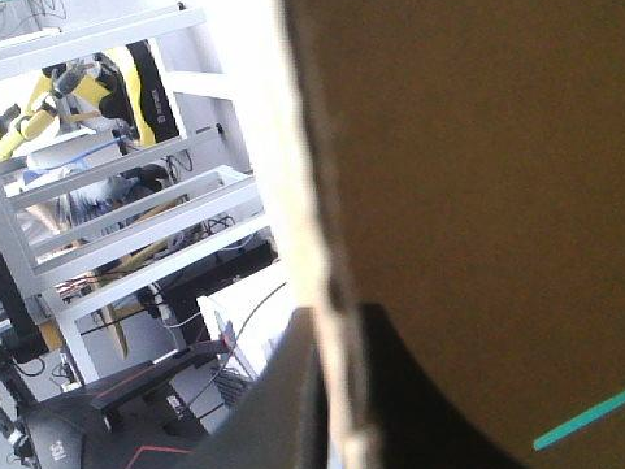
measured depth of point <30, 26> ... 5.69 m.
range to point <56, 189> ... 3.29 m.
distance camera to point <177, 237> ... 2.47 m.
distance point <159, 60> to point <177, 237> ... 1.33 m.
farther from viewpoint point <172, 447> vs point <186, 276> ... Point <186, 276>.
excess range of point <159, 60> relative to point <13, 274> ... 1.40 m.
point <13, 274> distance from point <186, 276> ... 0.63 m.
